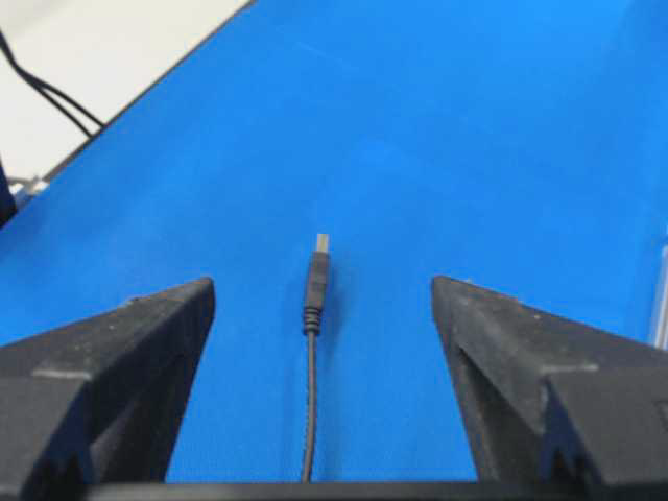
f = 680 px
Depth ordering question: pixel (228,55) in front of pixel (216,394) relative to the camera? (yes/no)
No
Does the camera see pixel (562,294) from a shorter distance than pixel (352,36)? (yes/no)
Yes
Determine the distance from pixel (216,394) to pixel (256,263).
7.0cm
